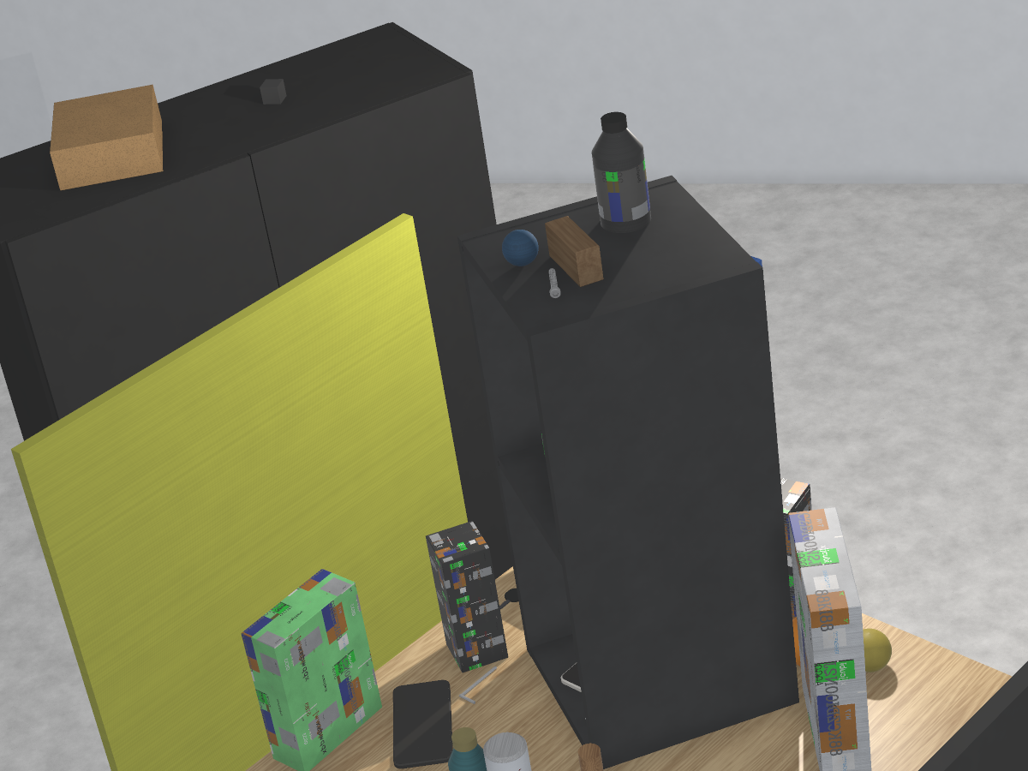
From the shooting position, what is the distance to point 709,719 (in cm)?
276.5

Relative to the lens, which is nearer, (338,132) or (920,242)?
(338,132)

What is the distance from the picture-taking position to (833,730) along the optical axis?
2.602 metres

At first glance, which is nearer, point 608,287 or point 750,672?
point 608,287

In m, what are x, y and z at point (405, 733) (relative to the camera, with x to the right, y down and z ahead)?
(-0.142, 0.456, 2.842)

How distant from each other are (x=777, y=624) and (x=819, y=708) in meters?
0.168

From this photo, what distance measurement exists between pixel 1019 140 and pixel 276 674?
345.1 centimetres

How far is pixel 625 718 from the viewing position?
2.717 m

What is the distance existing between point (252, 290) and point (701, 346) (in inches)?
57.20

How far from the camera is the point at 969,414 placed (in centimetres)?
482.5

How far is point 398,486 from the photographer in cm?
338.4

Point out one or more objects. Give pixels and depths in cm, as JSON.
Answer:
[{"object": "box", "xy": [830, 641], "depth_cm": 252.9}, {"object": "hex key", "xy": [475, 684], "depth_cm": 291.5}]

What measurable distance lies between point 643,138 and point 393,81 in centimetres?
214.1

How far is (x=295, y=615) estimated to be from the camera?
2.749m

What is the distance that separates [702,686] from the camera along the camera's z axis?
273.4 centimetres

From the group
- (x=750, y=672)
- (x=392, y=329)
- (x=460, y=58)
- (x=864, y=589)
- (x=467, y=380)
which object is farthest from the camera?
(x=460, y=58)

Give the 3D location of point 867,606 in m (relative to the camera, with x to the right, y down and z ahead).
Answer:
(0.702, 0.438, 4.310)

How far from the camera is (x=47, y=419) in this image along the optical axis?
12.244 ft
